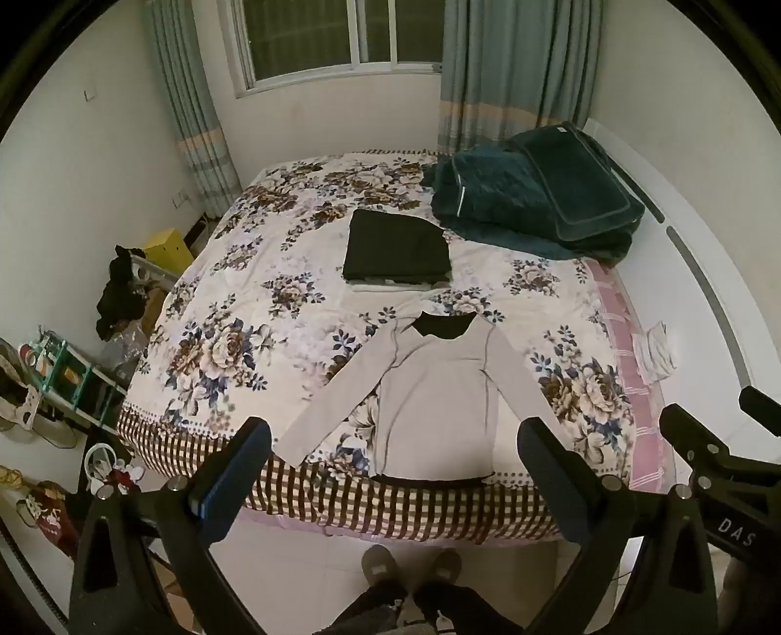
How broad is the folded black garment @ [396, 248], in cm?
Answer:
32.3 centimeters
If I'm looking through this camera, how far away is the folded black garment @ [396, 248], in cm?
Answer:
90.8 centimeters
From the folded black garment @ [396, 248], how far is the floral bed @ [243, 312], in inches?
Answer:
21.7 inches
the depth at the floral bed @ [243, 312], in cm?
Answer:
92.6 centimeters
